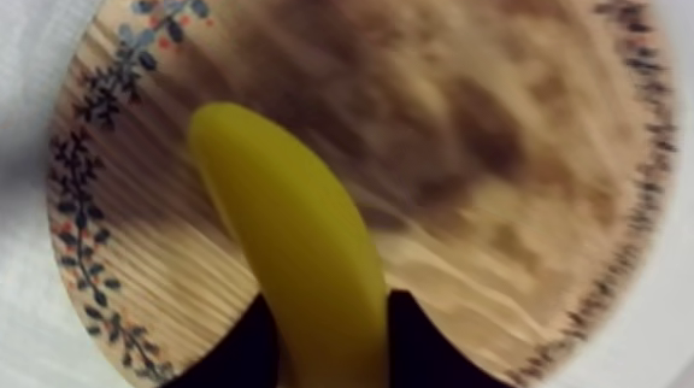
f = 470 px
**Question:** Okay, the surface at [135, 186] versus the surface at [234, 257]: which one's closer to the camera? Tell me briefly.
**Answer:** Going with the surface at [135, 186].

**Question:** Okay, the surface at [209, 295] versus the surface at [174, 112]: which one's closer to the camera? Tell me briefly.
**Answer:** Going with the surface at [174, 112].

**Question:** Checking: how far is the surface at [35, 260] from my camera right now, in inches? Answer in a sentence.
**Answer:** The surface at [35, 260] sits about 6.6 inches away.

